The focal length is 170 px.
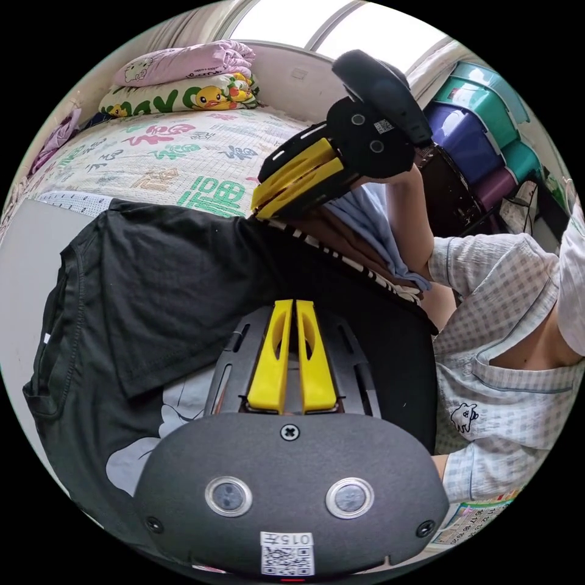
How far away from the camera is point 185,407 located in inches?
3.78

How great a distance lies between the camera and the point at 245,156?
291mm

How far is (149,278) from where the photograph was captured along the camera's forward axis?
0.408 feet

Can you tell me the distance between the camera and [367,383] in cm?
6.6

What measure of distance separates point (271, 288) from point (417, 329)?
24.9 cm

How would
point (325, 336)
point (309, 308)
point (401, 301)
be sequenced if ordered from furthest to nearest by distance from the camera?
point (401, 301), point (309, 308), point (325, 336)

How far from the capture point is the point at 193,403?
0.100 meters

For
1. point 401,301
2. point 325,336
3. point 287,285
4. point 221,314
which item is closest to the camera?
point 325,336

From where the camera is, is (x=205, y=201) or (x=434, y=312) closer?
(x=205, y=201)

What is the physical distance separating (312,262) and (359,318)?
0.088 metres

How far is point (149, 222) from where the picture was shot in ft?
0.450

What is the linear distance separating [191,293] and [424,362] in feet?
1.078

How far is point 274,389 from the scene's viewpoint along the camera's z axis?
0.065 meters

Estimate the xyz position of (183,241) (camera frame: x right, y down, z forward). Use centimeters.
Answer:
(-11.5, -5.7, 14.8)

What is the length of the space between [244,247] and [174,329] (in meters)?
0.102

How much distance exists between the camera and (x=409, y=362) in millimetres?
202

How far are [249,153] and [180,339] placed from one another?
15.88 inches

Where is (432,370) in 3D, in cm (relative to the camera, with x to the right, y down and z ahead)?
(23.2, 12.4, 21.9)

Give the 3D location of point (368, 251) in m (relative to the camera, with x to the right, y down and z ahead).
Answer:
(0.105, -0.065, 0.226)

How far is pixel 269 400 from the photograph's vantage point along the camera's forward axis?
0.060m

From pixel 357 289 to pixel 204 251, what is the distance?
0.610 ft

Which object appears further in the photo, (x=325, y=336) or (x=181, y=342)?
(x=181, y=342)

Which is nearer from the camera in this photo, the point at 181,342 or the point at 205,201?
the point at 181,342
